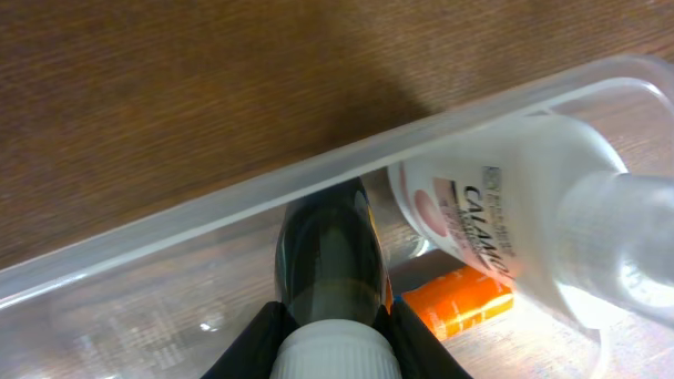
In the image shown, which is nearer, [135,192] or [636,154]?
[135,192]

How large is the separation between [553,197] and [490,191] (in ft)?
0.058

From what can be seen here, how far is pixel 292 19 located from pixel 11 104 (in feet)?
0.403

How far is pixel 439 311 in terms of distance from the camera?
0.167 m

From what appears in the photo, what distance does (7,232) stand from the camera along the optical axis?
15.6 cm

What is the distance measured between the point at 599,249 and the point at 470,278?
10.3cm

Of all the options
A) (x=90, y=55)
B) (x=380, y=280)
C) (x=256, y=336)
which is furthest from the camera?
(x=90, y=55)

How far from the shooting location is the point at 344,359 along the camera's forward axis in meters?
0.068

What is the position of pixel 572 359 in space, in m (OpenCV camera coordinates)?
(0.149, 0.108, 0.223)

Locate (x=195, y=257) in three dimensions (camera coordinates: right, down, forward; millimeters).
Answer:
(-68, 33, 172)

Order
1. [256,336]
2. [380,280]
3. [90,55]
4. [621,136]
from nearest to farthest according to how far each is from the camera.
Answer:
1. [256,336]
2. [380,280]
3. [90,55]
4. [621,136]

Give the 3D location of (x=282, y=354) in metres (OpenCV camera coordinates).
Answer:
(-0.012, 0.035, 0.076)

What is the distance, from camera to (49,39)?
0.487 feet

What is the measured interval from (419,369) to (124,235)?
0.152 meters

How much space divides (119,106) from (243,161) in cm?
5.7

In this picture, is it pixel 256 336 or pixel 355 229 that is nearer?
pixel 256 336

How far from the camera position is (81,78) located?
15.2 centimetres

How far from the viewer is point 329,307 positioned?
0.081 meters

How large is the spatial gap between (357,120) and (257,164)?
2.06 inches

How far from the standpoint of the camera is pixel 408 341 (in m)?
0.071

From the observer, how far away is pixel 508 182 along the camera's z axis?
0.306ft

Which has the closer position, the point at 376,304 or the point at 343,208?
the point at 376,304

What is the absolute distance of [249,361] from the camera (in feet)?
0.211
